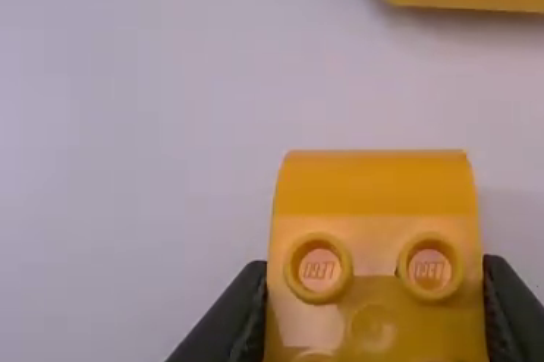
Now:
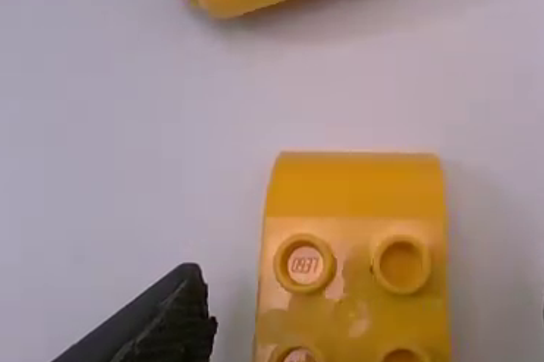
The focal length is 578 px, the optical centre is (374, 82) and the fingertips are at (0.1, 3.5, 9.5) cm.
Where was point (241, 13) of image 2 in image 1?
[412, 6]
